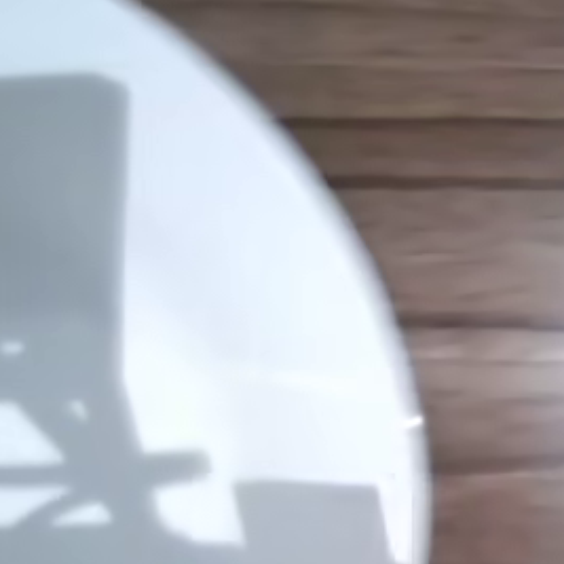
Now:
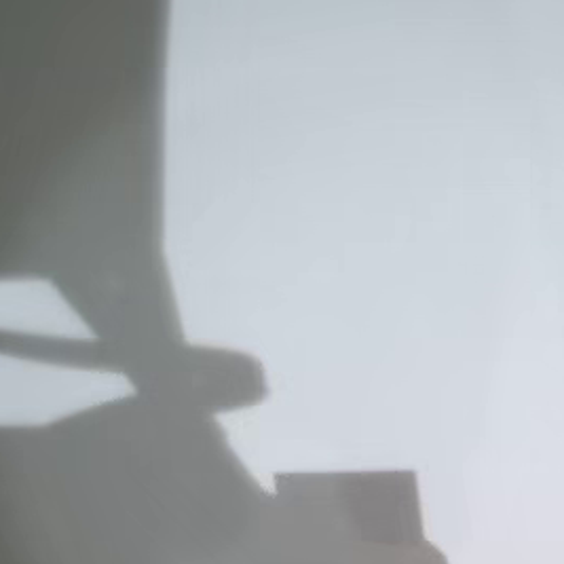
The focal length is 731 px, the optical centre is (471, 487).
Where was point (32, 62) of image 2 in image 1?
out of view
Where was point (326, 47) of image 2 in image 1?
out of view
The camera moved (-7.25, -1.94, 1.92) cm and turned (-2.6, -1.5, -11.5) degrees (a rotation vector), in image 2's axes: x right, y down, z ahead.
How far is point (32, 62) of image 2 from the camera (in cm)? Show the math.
Same point in image 1: out of view, so can't triangulate
Depth ≈ 10.3 cm
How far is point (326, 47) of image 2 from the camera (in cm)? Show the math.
Same point in image 1: out of view, so can't triangulate
Depth ≈ 10.1 cm
